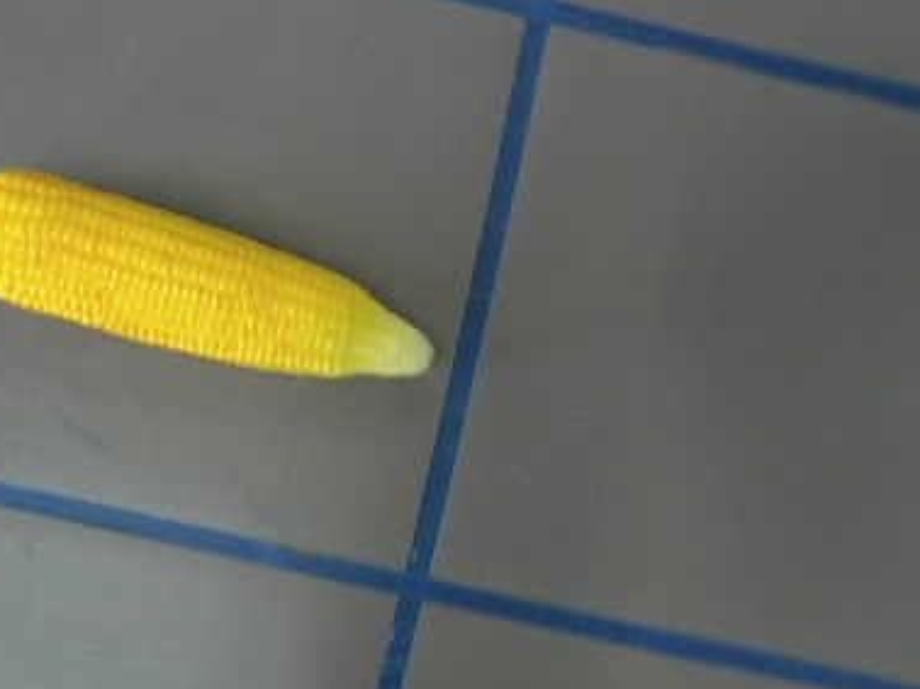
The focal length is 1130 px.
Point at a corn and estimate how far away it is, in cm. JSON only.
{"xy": [59, 247], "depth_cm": 41.6}
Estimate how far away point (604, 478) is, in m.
0.467
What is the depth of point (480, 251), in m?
0.463
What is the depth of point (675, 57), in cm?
46.0
